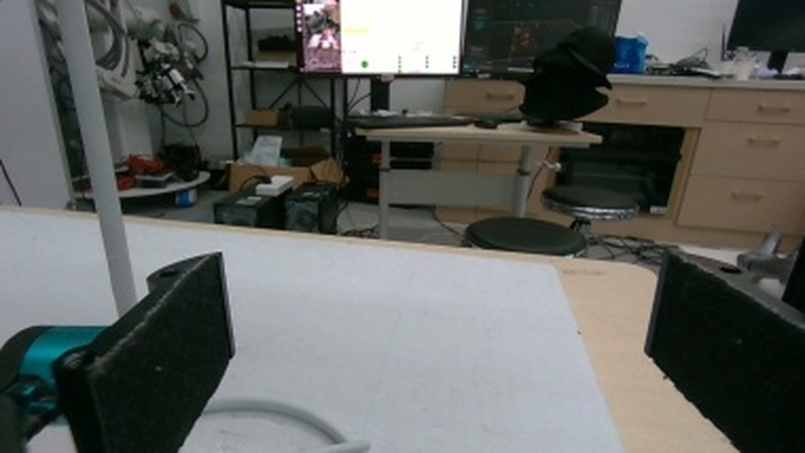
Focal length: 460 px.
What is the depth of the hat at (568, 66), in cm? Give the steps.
Real size ≈ 25.6 cm
Opposite edges: (568, 34), (568, 119)
Apparent size = 119 - 34 = 85 px
Depth = focal length × real size / apparent size = 460 × 25.6 / 85 = 138.5 cm
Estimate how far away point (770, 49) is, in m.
2.434
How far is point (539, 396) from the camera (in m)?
0.250
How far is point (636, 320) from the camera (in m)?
0.372
